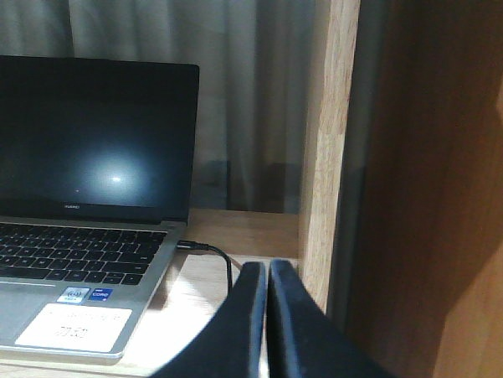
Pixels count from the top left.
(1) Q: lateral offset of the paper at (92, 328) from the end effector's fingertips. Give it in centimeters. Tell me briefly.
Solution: Probably 14.6 cm to the left.
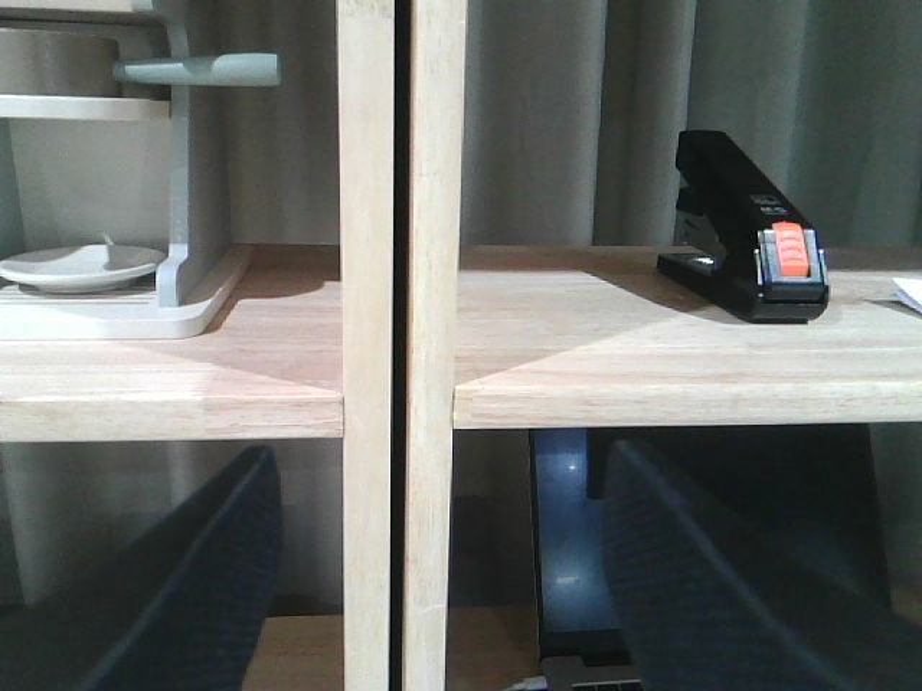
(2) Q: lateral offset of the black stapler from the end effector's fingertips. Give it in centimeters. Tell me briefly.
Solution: Probably 16.7 cm to the right.
